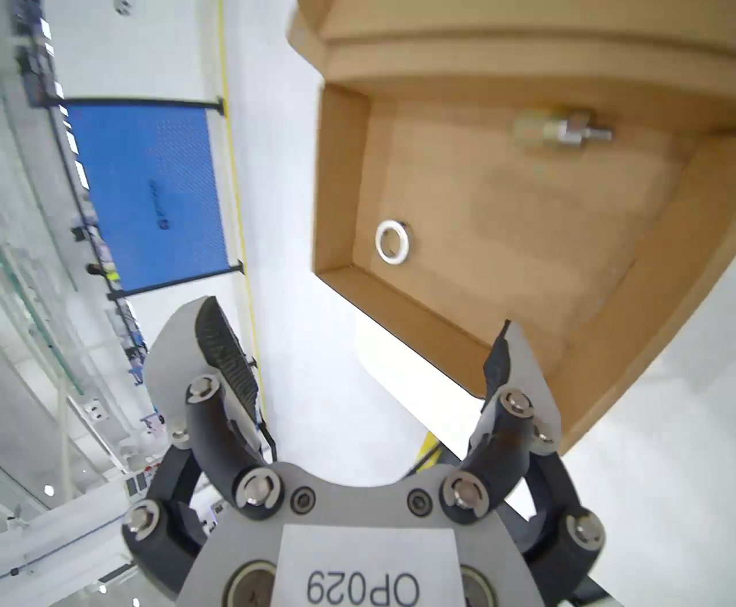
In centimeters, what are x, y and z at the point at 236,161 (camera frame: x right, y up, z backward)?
(-93.3, 114.2, -210.1)

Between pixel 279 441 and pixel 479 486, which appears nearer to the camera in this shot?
pixel 479 486

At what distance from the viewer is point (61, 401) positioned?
11.677 ft

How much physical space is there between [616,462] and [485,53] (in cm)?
32.2

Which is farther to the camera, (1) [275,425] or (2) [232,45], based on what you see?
(1) [275,425]

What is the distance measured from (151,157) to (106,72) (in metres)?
0.54

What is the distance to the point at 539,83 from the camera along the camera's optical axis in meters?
0.15

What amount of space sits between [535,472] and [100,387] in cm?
566.4

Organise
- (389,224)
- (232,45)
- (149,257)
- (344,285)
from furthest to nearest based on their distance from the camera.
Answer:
(149,257) > (232,45) > (344,285) > (389,224)

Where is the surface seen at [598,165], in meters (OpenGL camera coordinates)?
(0.165, 0.097, -0.175)

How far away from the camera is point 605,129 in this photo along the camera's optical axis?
0.16 metres

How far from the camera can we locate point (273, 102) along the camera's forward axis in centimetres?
152.8

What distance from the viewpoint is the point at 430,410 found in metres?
0.37

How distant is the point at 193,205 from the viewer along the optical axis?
2.22 metres

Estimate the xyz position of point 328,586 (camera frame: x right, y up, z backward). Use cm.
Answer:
(-0.5, -5.1, -4.7)

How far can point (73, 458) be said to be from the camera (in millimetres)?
3810

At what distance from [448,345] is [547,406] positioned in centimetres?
19.3

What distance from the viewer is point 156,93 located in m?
1.76

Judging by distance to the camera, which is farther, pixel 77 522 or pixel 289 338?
pixel 77 522

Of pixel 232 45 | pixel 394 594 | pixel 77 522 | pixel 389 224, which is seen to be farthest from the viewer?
pixel 77 522

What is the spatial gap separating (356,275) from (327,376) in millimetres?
1878

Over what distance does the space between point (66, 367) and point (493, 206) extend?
5.39 m

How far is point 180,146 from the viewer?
1978mm
